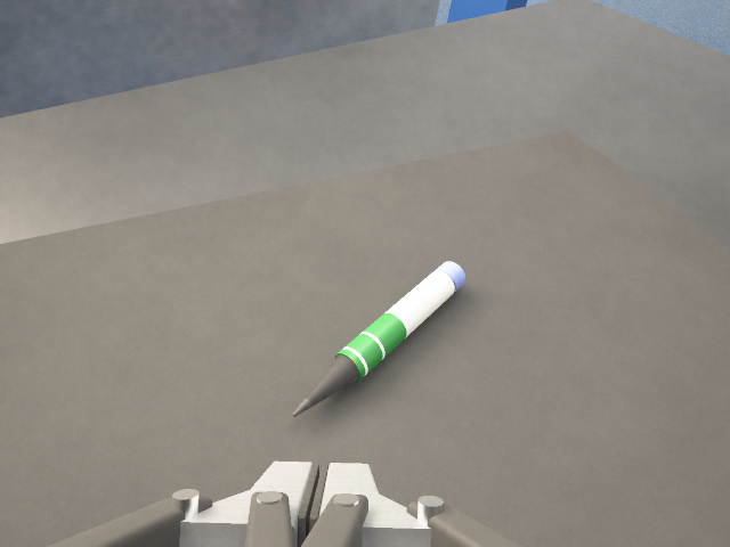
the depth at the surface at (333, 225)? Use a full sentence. Relative to the camera, the surface at (333, 225) sits at a depth of 234 mm.
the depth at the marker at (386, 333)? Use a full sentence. Relative to the camera, the marker at (386, 333) sits at a depth of 180 mm.
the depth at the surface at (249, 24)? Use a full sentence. Relative to the camera, the surface at (249, 24) sits at a depth of 532 mm.
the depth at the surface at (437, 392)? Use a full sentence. Relative to the camera, the surface at (437, 392) sits at a depth of 178 mm.
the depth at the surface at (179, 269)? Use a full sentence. Relative to the camera, the surface at (179, 269) sits at a depth of 206 mm.
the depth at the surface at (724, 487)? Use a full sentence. Relative to the camera, the surface at (724, 487) sits at a depth of 164 mm.
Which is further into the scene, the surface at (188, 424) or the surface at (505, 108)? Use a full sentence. Of the pair the surface at (188, 424) and the surface at (505, 108), the one farther out is the surface at (505, 108).
